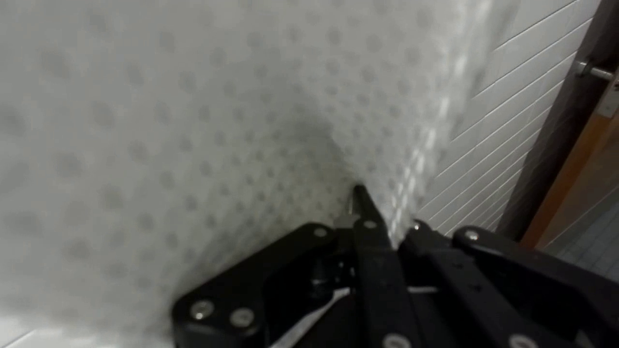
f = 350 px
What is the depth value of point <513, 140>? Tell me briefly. 0.878 m from the camera.
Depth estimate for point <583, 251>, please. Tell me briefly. Looks like 1.758 m.
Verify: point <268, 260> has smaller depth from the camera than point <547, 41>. Yes
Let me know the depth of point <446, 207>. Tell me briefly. 0.852 m from the camera.
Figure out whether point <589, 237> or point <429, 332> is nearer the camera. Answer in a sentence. That's point <429, 332>.
